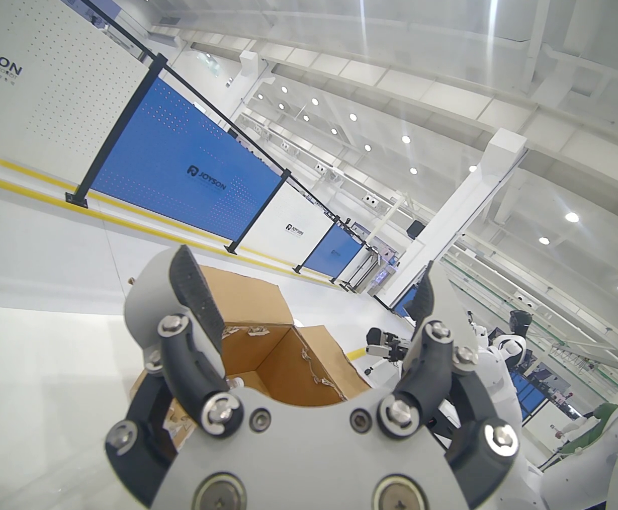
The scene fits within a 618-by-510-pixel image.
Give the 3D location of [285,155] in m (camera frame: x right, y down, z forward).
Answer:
(-0.901, -3.835, 9.147)

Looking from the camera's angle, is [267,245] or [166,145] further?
[267,245]

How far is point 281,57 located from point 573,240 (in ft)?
38.231

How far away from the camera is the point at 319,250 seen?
405.8cm

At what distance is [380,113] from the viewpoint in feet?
27.074

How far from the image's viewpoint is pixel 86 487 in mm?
257

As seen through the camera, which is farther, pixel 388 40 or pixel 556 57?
pixel 388 40

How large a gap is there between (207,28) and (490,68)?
9.867m

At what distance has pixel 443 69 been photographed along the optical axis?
6201 mm

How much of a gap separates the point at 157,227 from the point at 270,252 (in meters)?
1.507

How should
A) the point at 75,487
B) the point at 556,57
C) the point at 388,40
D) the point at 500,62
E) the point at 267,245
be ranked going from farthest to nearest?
the point at 388,40 → the point at 500,62 → the point at 556,57 → the point at 267,245 → the point at 75,487

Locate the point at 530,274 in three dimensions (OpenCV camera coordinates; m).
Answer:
(7.176, 0.657, 7.392)

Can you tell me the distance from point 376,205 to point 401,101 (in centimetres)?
344.0

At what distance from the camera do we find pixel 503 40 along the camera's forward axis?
4843mm

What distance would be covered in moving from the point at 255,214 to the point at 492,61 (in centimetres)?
720.5

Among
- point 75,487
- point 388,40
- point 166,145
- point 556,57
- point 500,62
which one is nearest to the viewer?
point 75,487

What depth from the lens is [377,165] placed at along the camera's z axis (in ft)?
29.630

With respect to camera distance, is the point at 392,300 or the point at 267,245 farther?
the point at 392,300

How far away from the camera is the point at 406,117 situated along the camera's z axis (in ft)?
25.910

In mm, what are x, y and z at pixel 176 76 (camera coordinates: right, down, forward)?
(-942, -1263, 1617)

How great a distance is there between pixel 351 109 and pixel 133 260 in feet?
30.336

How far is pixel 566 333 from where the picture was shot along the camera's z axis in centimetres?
697.3

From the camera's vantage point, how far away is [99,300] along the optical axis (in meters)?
1.213
